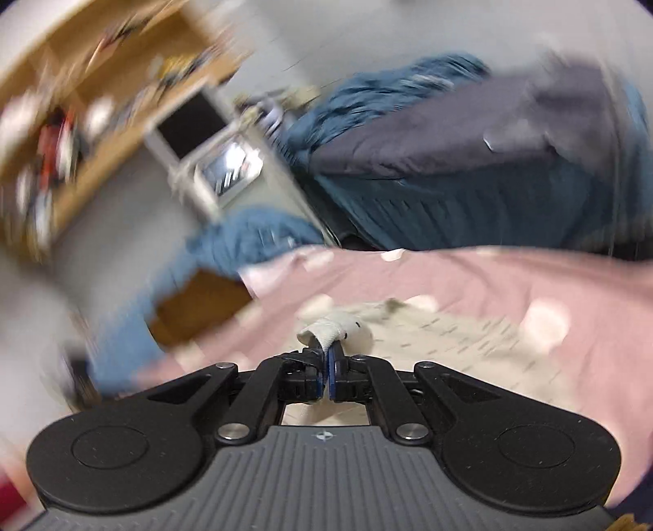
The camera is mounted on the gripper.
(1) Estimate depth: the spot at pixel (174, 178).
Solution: 108.4cm.
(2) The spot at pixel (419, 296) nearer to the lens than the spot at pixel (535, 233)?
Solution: Yes.
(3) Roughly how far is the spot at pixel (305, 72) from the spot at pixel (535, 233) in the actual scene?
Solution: I'd say 214.1cm.
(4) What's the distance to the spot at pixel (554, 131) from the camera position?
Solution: Somewhere near 47.4cm.
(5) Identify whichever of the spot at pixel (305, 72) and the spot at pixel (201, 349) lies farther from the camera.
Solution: The spot at pixel (305, 72) lies farther out.
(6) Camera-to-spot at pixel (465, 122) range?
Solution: Somewhere near 77.4cm.
